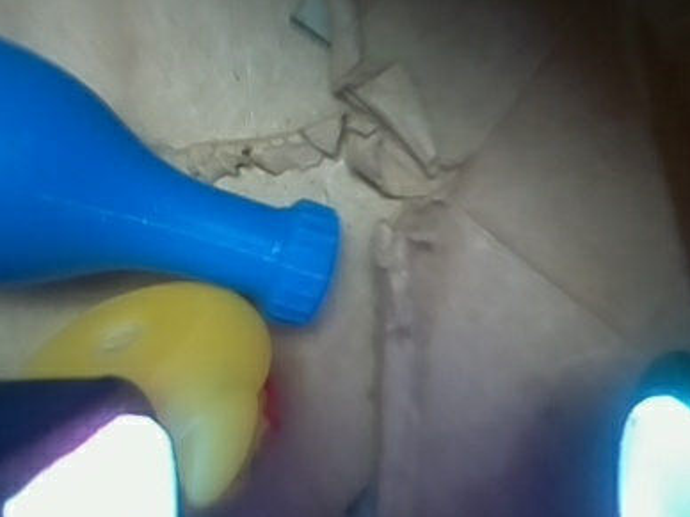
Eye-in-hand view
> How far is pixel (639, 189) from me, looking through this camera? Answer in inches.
3.9 inches
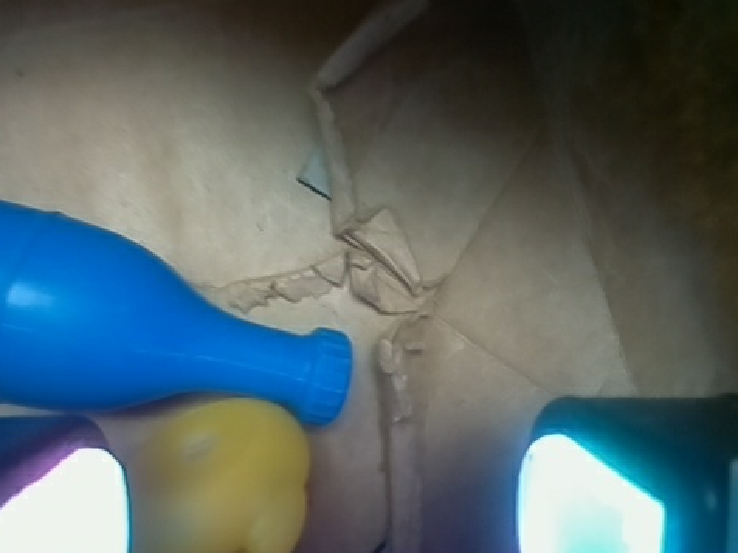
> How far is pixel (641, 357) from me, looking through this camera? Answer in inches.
4.6 inches
